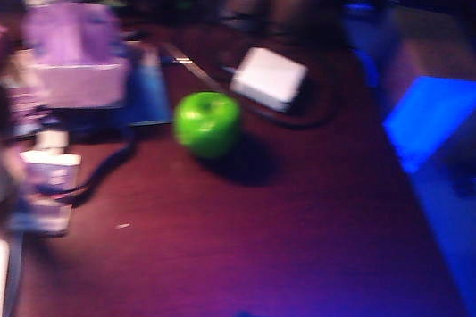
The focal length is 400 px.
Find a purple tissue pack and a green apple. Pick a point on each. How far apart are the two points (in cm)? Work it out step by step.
Purple tissue pack: pixel (80, 64), depth ~ 45.8 cm
Green apple: pixel (207, 117), depth ~ 46.9 cm
Difference across the image ~ 15.4 cm
Depth difference = 46.9 - 45.8 = 1.1 cm
Total distance = sqrt(difference across the image**2 + depth difference**2) = sqrt(15.4**2 + 1.1**2) = 15.4 cm
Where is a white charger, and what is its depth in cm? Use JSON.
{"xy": [267, 77], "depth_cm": 57.2}
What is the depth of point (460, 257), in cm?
134.4
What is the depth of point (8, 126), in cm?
50.1
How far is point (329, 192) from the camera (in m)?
0.515
